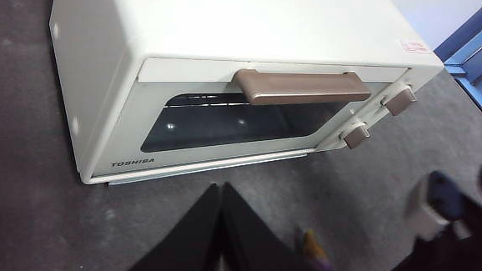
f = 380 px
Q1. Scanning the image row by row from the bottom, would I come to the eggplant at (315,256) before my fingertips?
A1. Yes.

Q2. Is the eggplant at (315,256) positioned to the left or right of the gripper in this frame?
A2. It's right for the eggplant at (315,256).

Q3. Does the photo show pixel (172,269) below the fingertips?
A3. Yes.

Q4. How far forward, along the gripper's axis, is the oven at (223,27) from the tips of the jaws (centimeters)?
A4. The oven at (223,27) is 17.1 cm ahead.

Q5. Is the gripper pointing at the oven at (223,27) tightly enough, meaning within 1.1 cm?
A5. no

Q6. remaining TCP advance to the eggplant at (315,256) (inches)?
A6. 8.8 in in the pointing direction.

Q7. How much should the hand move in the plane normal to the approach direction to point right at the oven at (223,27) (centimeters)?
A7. Move the gripper 0.1 cm right and 2.6 cm up.

